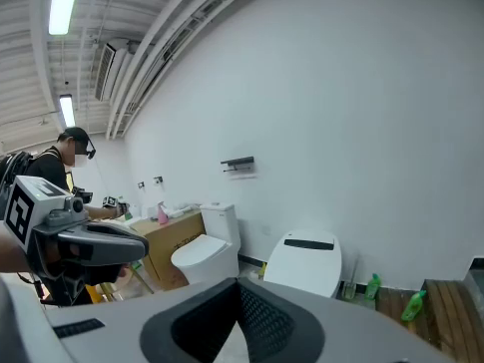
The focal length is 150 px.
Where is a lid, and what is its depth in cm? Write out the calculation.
Position in the image: (204, 247)
Edge pixels: (175, 264), (218, 238)
Span in the image = √((218 - 175)² + (264 - 238)²) = 50 px
Actual span ≈ 44.7 cm
Depth = focal length × actual span / span in the image = 150 × 44.7 / 50 = 134.1 cm
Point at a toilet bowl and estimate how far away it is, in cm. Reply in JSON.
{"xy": [305, 260], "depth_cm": 81.6}
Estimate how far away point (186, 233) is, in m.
1.448
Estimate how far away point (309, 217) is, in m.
1.089
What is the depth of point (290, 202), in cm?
115.9
